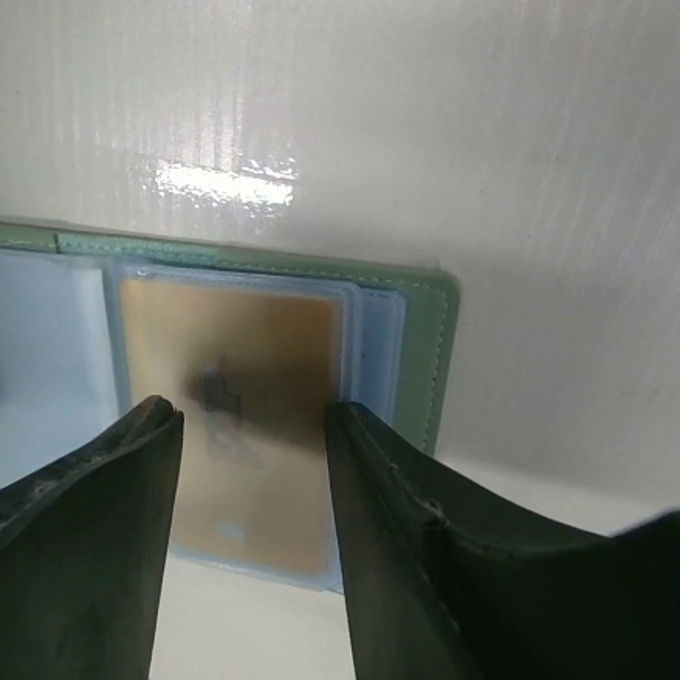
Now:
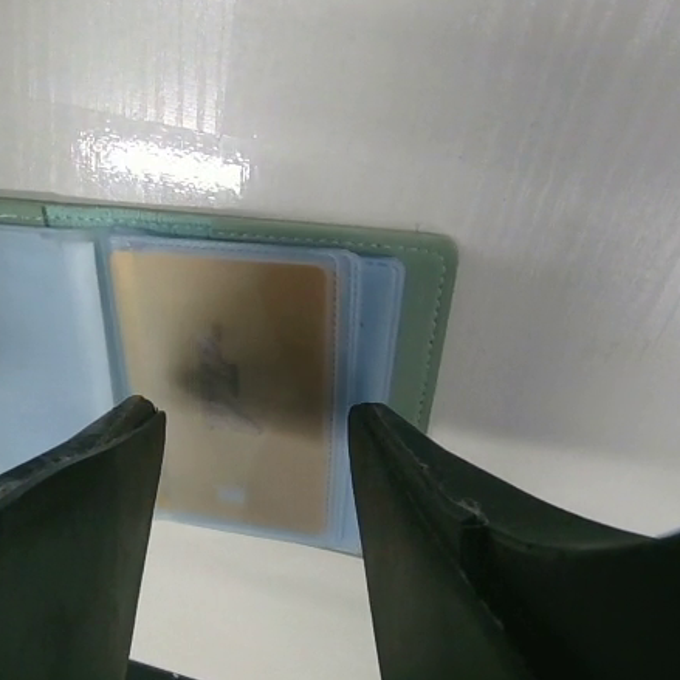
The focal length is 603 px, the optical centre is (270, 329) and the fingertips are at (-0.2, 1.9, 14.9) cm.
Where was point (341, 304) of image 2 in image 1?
[343, 335]
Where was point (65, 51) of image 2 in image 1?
[88, 95]
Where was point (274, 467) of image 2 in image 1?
[275, 503]
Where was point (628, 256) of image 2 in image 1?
[667, 295]
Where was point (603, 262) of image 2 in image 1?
[639, 302]
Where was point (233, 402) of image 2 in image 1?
[236, 434]
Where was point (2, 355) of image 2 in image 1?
[17, 377]
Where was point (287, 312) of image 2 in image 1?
[290, 343]
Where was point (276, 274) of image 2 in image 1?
[280, 306]
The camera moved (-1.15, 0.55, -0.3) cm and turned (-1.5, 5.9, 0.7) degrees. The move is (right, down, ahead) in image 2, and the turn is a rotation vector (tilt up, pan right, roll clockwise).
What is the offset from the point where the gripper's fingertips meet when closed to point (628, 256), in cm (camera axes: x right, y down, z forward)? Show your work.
Same point in image 1: (667, 295)
Lens distortion: small
Corrected for the turn = (667, 295) rotated by (1.5, -5.9, -0.7) degrees = (583, 277)
Shift in x = 583 - 628 = -45 px
Pixels from centre = 583 - 270 = 313 px
Depth = (focal length × move right - pixels from centre × move ahead) / shift = (603 × (-1.15) - 313 × (-0.3)) / (-45) = (-693.45 - (-93.9)) / (-45) = -599.55 / (-45) = 13.3 cm
Right of the camera = (x - centre x) × depth / focal length = (628 - 270) × 13.3 / 603 = 7.9 cm
Down from the camera = (y - centre y) × depth / focal length = (256 - 329) × 13.3 / 603 = -1.6 cm
Offset = (right, down, depth) - fingertips = (7.9, -1.6, 13.3) - (-0.2, 1.9, 14.9) = (8.1, -3.5, -1.6) cm
Between the fingers? no
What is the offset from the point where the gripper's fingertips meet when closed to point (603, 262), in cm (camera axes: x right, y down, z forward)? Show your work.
Same point in image 1: (639, 302)
Lens distortion: small
Corrected for the turn = (639, 302) rotated by (1.5, -5.9, -0.7) degrees = (559, 284)
Shift in x = 559 - 603 = -44 px
Pixels from centre = 559 - 270 = 289 px
Depth = (focal length × move right - pixels from centre × move ahead) / shift = (603 × (-1.15) - 289 × (-0.3)) / (-44) = (-693.45 - (-86.7)) / (-44) = -606.75 / (-44) = 13.8 cm
Right of the camera = (x - centre x) × depth / focal length = (603 - 270) × 13.8 / 603 = 7.6 cm
Down from the camera = (y - centre y) × depth / focal length = (262 - 329) × 13.8 / 603 = -1.5 cm
Offset = (right, down, depth) - fingertips = (7.6, -1.5, 13.8) - (-0.2, 1.9, 14.9) = (7.8, -3.4, -1.1) cm
Between the fingers? no
